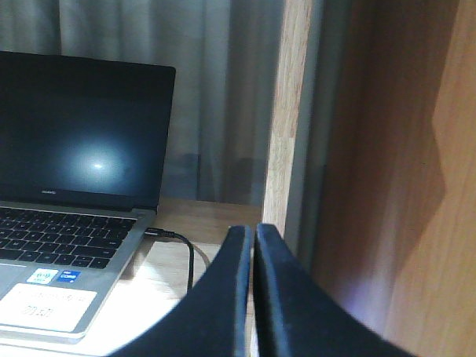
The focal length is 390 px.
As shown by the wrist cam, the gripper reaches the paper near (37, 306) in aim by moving down.
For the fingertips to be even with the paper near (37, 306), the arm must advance 18.6 centimeters.
